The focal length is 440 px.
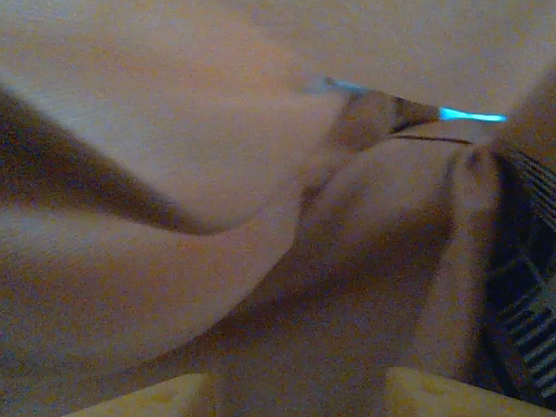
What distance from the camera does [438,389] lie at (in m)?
0.076

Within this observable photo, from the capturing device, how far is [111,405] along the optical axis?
7.5 cm

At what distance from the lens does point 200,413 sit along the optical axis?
83mm

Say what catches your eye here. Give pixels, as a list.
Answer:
- t-shirt (159, 124)

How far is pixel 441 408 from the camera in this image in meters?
0.069

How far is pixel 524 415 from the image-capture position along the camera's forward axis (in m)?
0.066
